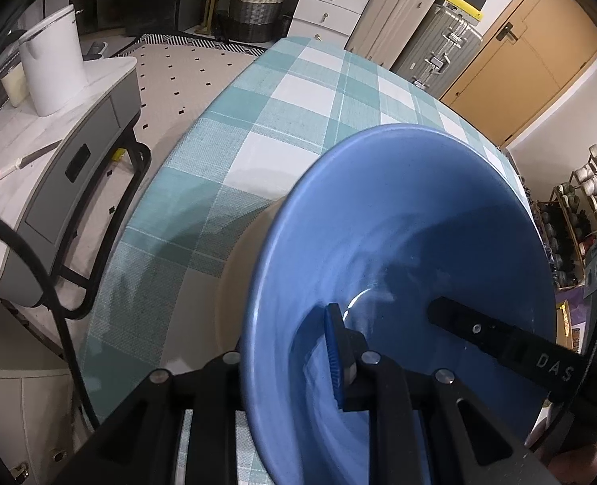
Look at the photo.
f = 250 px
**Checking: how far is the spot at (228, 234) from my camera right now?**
17.7 cm

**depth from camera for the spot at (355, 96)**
30.8 cm

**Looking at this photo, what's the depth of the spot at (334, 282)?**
12.3 cm

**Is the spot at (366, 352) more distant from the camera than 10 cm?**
No

